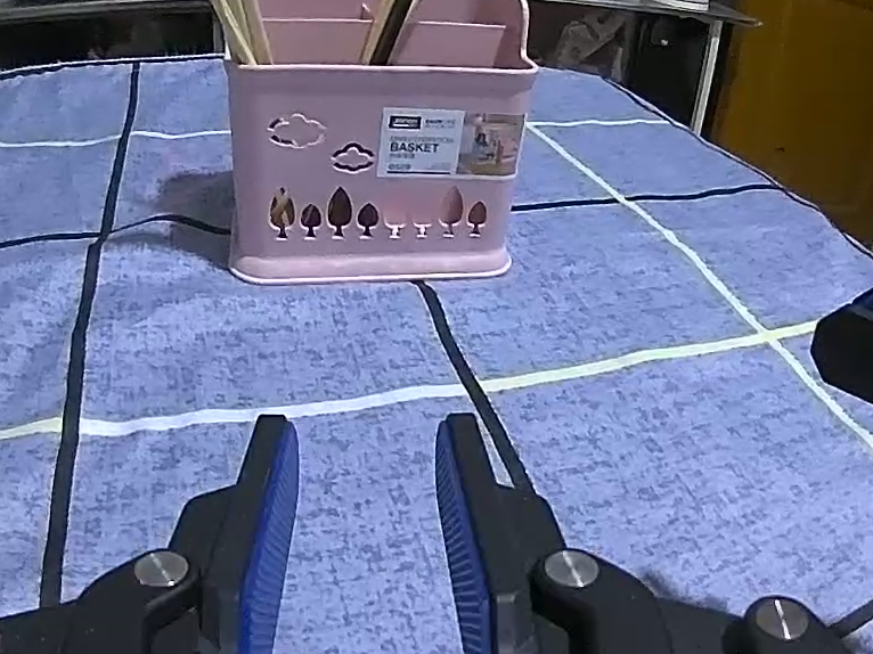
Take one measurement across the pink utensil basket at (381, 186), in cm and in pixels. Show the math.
Actual size ≈ 13.8 cm
Opposite edges: (230, 128), (523, 128)
Size in the image = 523 − 230 = 293 px
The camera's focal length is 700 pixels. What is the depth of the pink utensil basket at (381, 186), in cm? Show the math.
Distance = focal length × actual size / size in the image = 700 × 13.8 / 293 = 33.0 cm
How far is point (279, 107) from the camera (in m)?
0.307
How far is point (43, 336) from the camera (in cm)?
28.7
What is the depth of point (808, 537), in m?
0.211
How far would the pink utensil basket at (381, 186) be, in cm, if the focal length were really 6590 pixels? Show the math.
Distance = focal length × actual size / size in the image = 6590 × 13.8 / 293 = 310.4 cm
